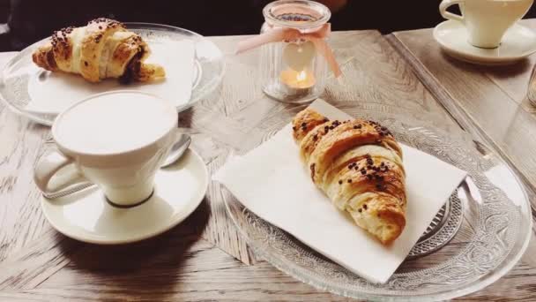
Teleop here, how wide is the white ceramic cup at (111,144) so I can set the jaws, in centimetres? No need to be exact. 10 centimetres.
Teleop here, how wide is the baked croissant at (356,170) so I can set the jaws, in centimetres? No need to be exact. 8 centimetres.
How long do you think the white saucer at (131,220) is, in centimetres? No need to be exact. 14 centimetres.
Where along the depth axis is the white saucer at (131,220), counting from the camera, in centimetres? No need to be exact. 59 centimetres.
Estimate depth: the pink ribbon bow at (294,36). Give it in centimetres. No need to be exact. 78 centimetres.
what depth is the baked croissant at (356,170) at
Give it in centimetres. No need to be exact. 60 centimetres.
